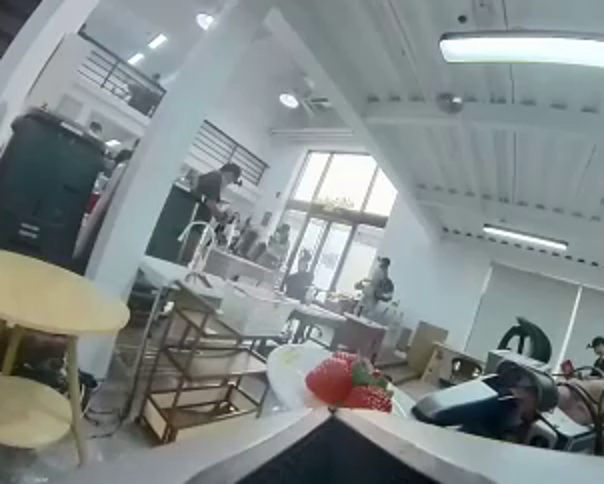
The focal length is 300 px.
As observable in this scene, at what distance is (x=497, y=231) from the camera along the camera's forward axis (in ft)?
11.89

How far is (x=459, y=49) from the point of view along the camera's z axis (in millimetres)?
1405

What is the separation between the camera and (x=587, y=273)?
11.991 feet

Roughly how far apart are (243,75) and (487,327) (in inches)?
263.11

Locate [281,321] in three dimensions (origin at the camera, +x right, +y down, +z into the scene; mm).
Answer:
(-119, 429, 1609)

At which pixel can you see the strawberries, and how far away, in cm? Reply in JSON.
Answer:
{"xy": [343, 379], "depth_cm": 20.9}

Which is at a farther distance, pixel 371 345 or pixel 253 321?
pixel 371 345

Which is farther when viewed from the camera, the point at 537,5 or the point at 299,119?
the point at 299,119

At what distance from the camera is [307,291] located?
3.75 m

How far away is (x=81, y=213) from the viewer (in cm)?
156.0

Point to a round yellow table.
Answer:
(33, 289)

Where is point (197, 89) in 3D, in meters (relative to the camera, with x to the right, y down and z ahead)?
(-0.585, -0.836, 1.539)

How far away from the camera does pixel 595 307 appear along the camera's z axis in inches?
139.26

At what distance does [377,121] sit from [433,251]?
321.4 centimetres

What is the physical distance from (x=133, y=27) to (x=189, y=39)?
121.3 centimetres

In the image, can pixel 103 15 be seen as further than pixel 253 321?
Yes

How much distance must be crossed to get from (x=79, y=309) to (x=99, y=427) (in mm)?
867

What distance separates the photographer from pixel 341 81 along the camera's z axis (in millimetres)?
2411

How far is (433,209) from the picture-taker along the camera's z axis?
4.56 meters
